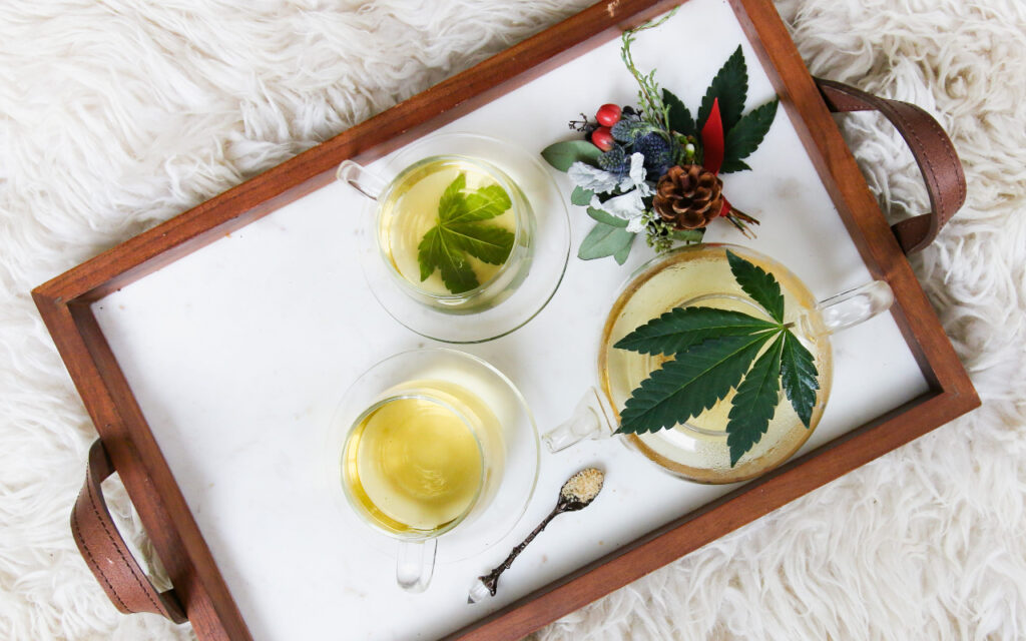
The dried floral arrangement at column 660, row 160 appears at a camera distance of 22.9 in.
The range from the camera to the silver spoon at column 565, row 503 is 24.1 in.
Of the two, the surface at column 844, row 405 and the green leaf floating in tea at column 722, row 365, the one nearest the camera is the green leaf floating in tea at column 722, row 365.
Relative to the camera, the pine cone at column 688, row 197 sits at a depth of 22.2 in.
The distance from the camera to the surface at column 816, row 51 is 25.3 in.
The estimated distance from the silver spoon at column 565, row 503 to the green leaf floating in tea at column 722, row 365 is 6.0 in.
